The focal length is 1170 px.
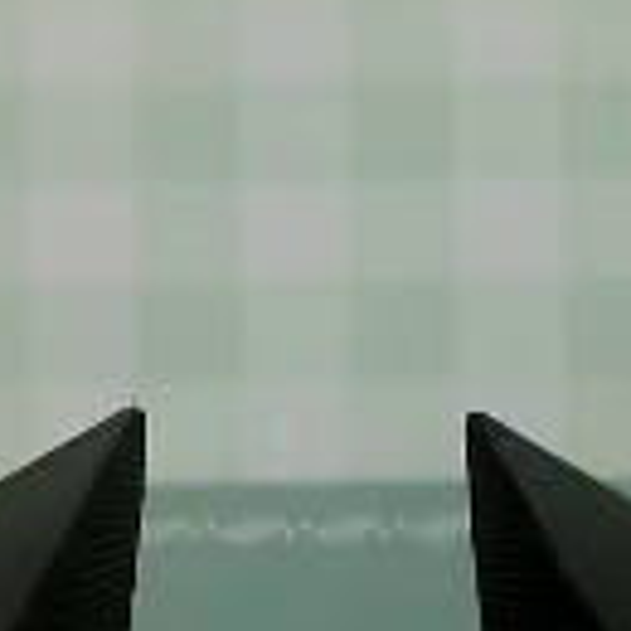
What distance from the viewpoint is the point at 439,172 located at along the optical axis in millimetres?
424

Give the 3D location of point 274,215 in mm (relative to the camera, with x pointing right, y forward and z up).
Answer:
(-15, 426, 36)

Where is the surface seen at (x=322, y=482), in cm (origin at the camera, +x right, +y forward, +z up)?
(0.3, 42.8, -6.1)

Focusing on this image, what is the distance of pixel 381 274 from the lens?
0.425 metres

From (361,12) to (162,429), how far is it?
6.68 inches

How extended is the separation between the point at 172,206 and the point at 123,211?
1.8 cm

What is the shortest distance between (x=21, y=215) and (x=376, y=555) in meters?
0.180

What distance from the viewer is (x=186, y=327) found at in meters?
0.425

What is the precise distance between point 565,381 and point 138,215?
167 mm

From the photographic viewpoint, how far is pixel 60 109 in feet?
1.407

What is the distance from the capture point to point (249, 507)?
0.428 m

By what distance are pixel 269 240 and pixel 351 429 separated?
75 millimetres

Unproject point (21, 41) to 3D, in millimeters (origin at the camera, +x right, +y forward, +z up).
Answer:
(-108, 429, 101)

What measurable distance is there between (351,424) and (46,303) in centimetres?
12.1

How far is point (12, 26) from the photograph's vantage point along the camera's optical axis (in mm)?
429

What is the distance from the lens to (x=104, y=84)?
428mm

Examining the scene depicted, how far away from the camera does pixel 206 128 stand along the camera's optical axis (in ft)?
1.403

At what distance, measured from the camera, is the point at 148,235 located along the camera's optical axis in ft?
1.405
